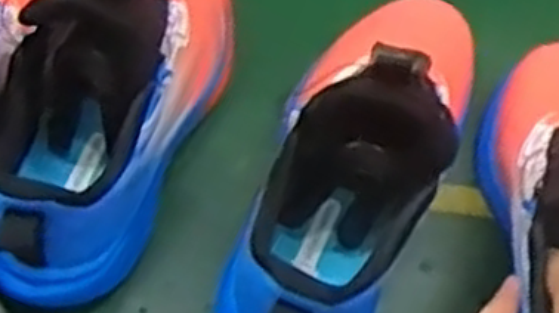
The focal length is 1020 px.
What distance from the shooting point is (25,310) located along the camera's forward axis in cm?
51.7

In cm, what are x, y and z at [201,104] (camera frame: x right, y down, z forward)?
(-4.2, -2.9, 55.8)

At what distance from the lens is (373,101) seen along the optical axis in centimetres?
44.5

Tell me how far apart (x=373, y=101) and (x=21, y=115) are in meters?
0.172

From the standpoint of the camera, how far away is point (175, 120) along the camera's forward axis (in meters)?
0.532

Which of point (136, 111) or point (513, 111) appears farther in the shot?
point (513, 111)

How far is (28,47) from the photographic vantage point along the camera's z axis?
48.2 centimetres

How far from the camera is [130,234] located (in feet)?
1.700

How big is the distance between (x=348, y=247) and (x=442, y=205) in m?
0.086

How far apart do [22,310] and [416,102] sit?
22.6 centimetres

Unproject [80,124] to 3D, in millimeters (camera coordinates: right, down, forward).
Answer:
(-104, -17, 531)

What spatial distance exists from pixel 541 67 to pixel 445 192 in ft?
0.288

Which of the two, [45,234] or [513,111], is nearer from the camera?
[45,234]

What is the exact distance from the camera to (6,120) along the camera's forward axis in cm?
48.6

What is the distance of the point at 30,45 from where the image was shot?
19.01 inches

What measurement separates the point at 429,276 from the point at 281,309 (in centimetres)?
15.4

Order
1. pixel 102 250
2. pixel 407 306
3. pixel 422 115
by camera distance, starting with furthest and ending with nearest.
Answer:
1. pixel 407 306
2. pixel 102 250
3. pixel 422 115

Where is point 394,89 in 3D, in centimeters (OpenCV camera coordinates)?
(4.9, -2.9, 44.2)

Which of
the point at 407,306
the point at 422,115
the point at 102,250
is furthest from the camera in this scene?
the point at 407,306

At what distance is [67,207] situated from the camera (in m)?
0.458

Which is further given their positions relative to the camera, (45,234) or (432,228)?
(432,228)

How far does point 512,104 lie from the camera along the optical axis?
564mm

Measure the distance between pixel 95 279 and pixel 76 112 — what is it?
0.087 m
